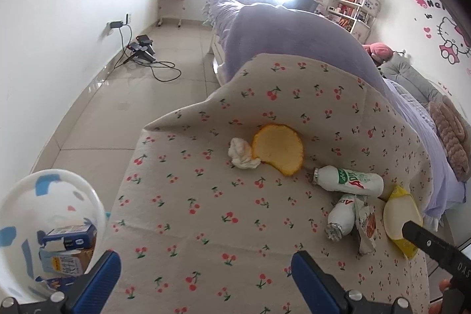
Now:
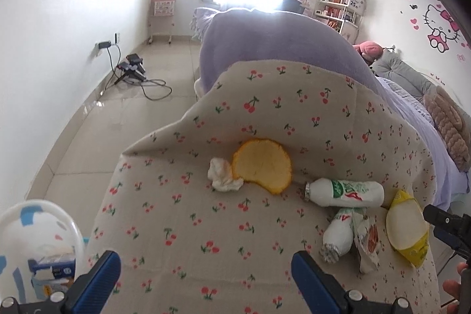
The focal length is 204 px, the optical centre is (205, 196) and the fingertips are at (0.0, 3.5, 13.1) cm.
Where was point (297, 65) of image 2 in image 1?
[316, 63]
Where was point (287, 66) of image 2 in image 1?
[307, 62]
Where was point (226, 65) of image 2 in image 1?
[251, 55]
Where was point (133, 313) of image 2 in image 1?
[158, 277]
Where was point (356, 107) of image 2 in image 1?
[365, 106]
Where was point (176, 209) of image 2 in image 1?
[199, 181]
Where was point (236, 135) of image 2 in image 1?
[257, 119]
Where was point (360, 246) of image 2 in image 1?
[360, 228]
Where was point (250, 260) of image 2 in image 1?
[265, 231]
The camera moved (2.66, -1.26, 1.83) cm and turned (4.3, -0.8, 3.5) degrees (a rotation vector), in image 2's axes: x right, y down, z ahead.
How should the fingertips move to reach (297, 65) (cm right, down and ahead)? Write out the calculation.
Match in image 1: (316, 63)
Lens distortion: too large to triangulate
Depth by eye: about 17.1 cm
Right of the camera: about 10.1 cm
Down from the camera: about -14.2 cm
From the fingertips = (right, down, depth) - fingertips = (10.1, -14.2, 17.1) - (0.0, 3.5, 13.1) = (10.1, -17.7, 4.0) cm
Between the fingers? no
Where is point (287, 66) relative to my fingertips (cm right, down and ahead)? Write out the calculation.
Match in image 1: (307, 62)
Lens distortion: too large to triangulate
Depth by eye: about 17.5 cm
Right of the camera: about 9.0 cm
Down from the camera: about -14.1 cm
From the fingertips = (right, down, depth) - fingertips = (9.0, -14.1, 17.5) - (0.0, 3.5, 13.1) = (9.0, -17.6, 4.4) cm
Between the fingers? no
